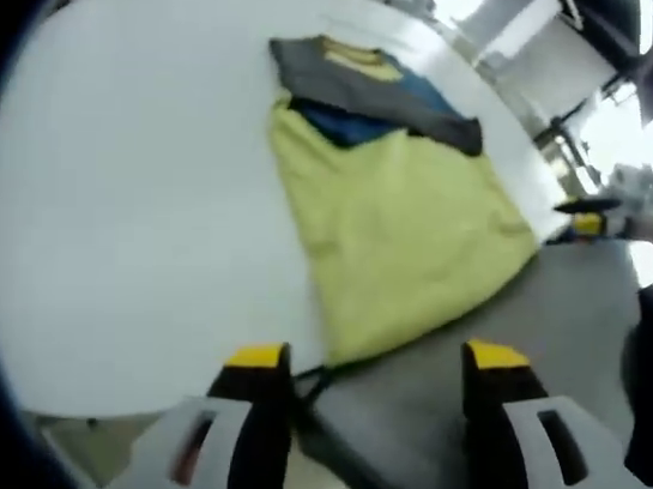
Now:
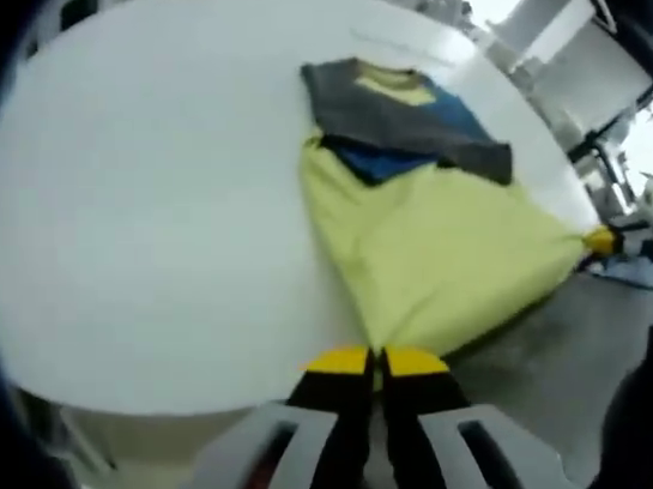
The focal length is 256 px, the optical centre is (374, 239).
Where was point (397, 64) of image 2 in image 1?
[363, 44]
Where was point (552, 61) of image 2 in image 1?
[516, 56]
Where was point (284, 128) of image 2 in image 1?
[251, 93]
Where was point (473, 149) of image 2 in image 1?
[442, 121]
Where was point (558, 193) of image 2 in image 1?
[527, 171]
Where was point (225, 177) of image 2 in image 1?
[188, 138]
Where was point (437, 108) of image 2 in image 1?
[405, 83]
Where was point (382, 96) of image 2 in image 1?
[350, 68]
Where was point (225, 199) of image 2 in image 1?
[187, 158]
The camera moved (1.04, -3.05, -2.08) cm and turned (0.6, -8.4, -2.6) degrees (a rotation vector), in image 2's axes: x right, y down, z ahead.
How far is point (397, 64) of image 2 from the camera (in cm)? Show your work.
Match in image 1: (363, 44)
Lens distortion: too large to triangulate
Depth ~ 41.3 cm
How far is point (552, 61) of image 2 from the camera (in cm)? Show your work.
Match in image 1: (516, 56)
Lens distortion: too large to triangulate
Depth ~ 284.3 cm
